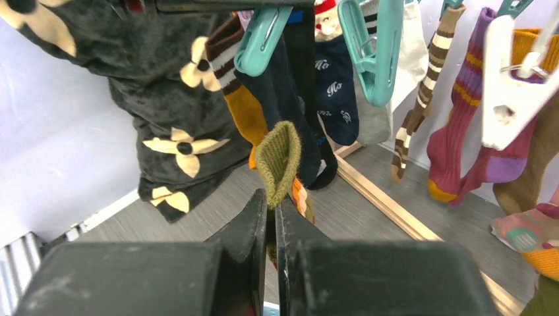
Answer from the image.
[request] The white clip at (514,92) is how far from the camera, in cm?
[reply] 11.4 centimetres.
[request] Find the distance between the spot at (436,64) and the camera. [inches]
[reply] Depth: 16.0 inches.
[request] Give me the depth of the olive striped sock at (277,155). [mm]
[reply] I'd say 143 millimetres.
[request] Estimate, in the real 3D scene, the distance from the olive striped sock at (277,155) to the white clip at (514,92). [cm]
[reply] That's roughly 10.3 centimetres.
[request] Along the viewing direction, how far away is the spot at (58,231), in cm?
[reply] Looks like 64.9 centimetres.
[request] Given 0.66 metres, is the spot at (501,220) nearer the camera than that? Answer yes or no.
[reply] Yes.
